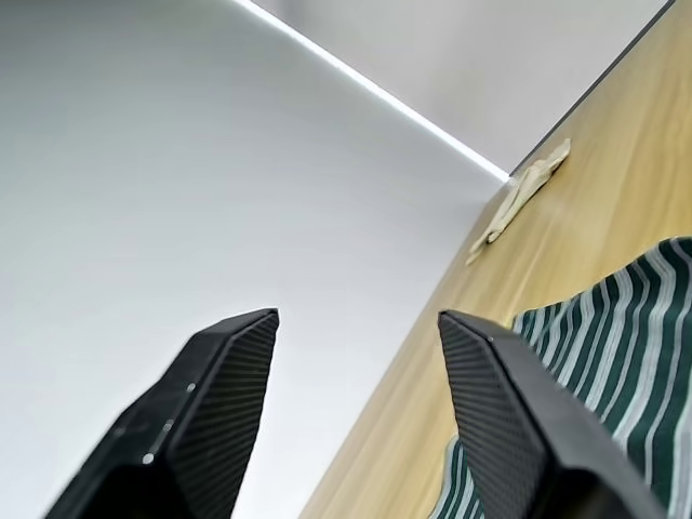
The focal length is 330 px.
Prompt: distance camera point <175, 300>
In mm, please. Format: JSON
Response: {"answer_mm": 631}

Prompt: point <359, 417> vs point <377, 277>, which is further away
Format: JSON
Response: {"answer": "point <377, 277>"}

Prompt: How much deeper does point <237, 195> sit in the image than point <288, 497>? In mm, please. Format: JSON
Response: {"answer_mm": 161}

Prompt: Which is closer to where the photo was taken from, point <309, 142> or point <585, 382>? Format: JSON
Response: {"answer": "point <585, 382>"}

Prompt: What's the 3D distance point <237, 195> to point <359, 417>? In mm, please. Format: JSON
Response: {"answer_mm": 558}

